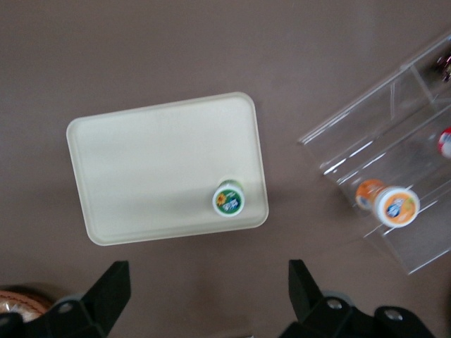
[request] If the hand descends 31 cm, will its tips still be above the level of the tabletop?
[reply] yes
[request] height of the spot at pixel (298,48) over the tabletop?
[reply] 0.0 cm
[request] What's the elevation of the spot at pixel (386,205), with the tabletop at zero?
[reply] 17.0 cm
